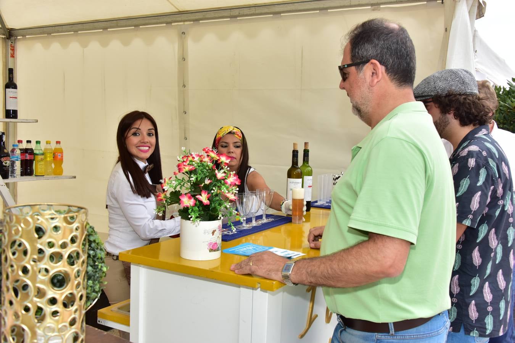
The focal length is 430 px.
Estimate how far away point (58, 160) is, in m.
4.234
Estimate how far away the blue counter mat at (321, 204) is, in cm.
314.3
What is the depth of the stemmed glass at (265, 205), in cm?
223.8
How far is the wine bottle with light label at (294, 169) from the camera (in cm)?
261.3
